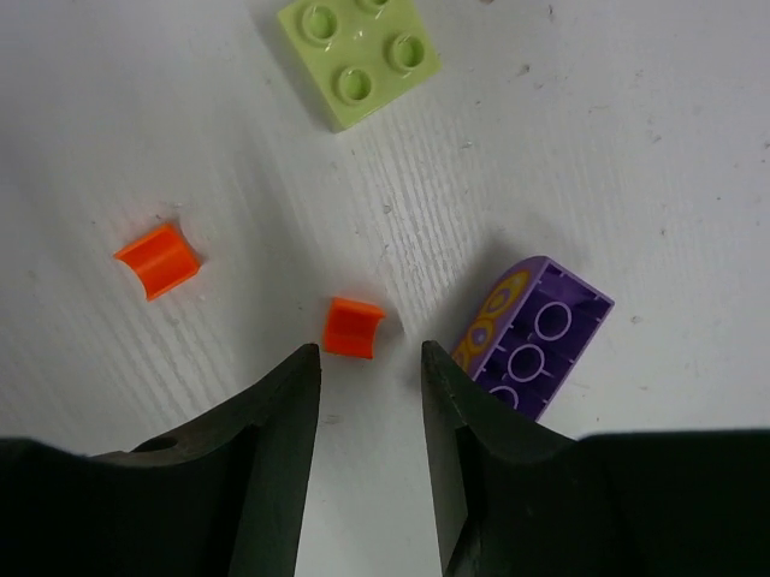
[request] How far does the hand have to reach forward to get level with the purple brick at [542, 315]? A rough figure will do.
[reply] 1 cm.
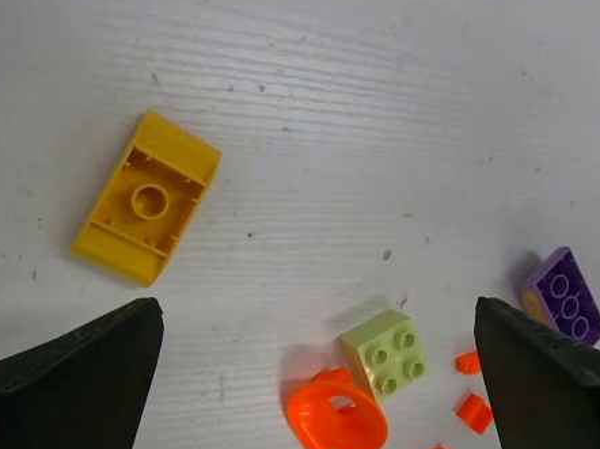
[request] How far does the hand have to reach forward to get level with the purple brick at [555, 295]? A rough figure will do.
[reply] 8 cm.
